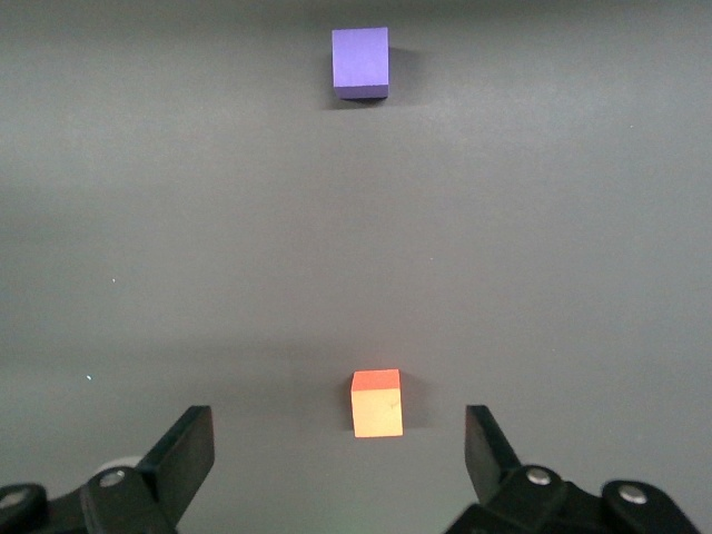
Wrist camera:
The true width of the orange block at [374, 388] is 59 mm.
The purple block at [359, 50] appears at a camera distance of 470 mm.
The purple block at [359, 50] is approximately 60 mm in width.
